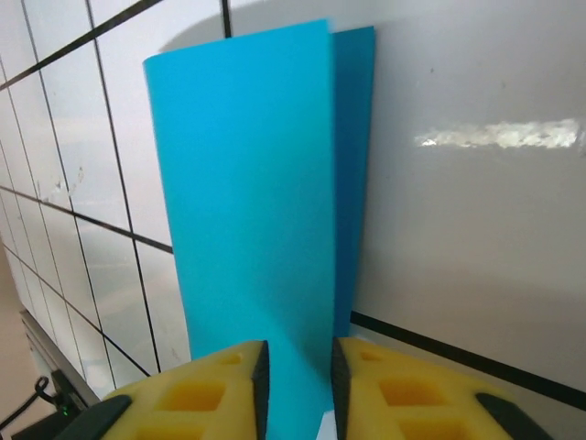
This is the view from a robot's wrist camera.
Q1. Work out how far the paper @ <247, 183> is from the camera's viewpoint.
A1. 4.2in

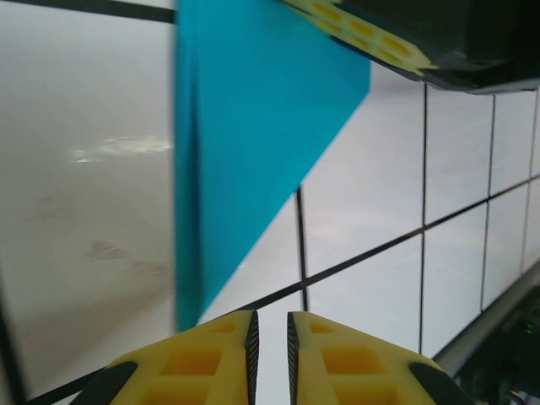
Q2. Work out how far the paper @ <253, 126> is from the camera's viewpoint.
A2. 4.6in

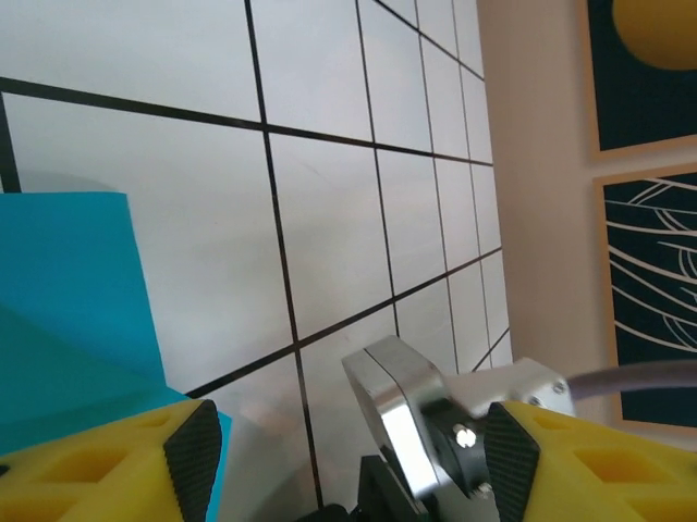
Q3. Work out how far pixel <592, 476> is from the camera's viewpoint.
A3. 2.4in

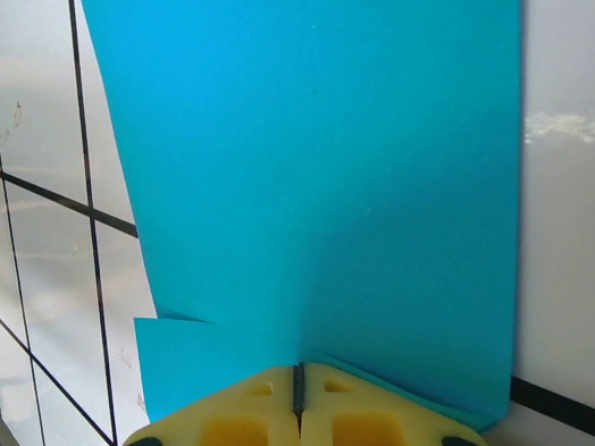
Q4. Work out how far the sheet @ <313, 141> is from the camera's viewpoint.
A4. 3.2in

